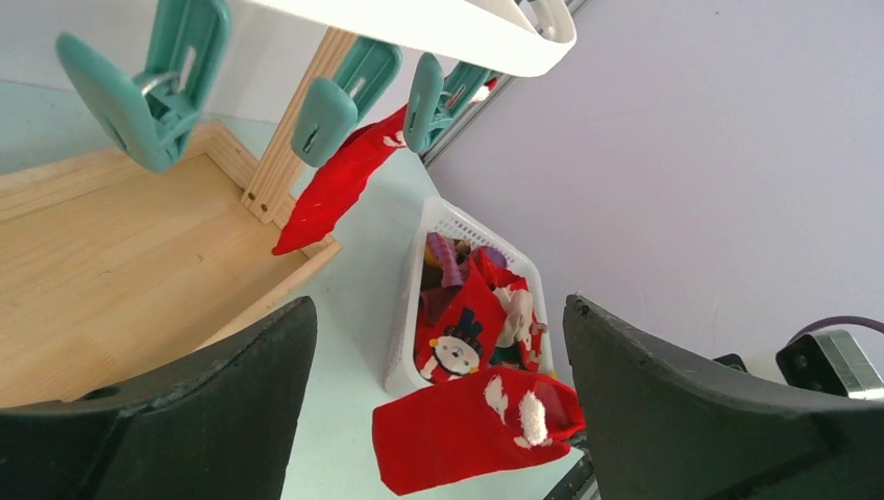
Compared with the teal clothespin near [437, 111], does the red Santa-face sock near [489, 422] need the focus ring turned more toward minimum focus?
no

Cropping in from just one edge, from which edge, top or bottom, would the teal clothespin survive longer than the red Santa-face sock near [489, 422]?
bottom

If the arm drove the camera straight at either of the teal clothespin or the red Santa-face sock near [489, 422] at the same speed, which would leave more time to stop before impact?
the red Santa-face sock

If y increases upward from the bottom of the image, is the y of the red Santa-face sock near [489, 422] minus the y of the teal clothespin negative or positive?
negative

